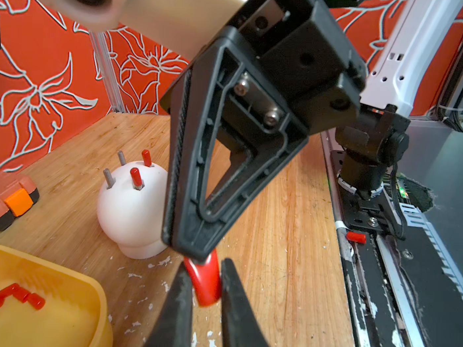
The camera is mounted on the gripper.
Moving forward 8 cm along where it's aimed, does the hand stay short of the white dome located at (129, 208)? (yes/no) yes
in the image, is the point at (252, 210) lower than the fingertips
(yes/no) no
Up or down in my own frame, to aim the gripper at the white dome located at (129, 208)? down
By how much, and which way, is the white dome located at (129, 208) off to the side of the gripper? 9.5 cm to the left
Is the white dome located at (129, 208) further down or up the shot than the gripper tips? up
